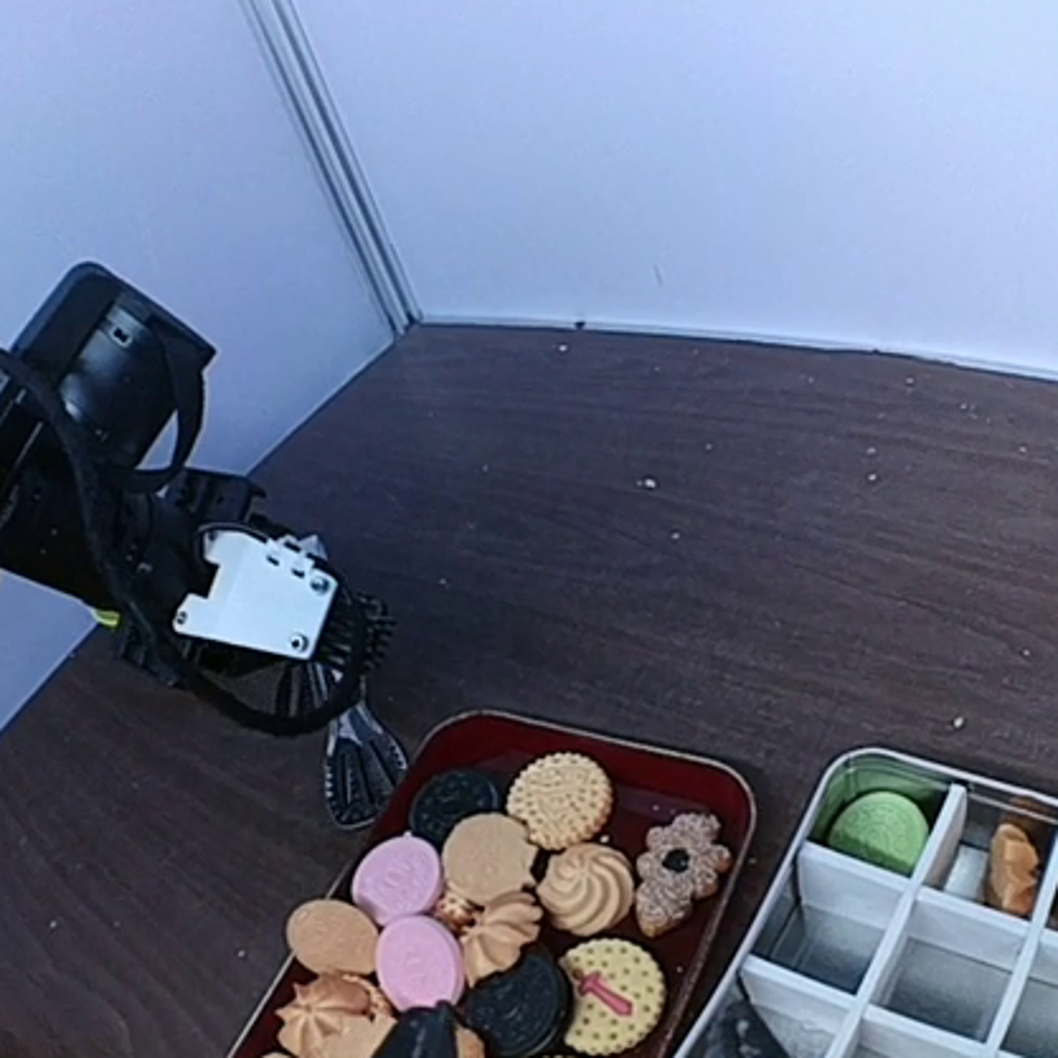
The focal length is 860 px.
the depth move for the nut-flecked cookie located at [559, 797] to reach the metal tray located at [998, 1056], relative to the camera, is closer
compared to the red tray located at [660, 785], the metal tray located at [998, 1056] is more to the right in this shot.
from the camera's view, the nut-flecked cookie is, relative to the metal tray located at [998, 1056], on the left.
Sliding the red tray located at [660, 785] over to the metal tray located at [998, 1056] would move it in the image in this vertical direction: down.
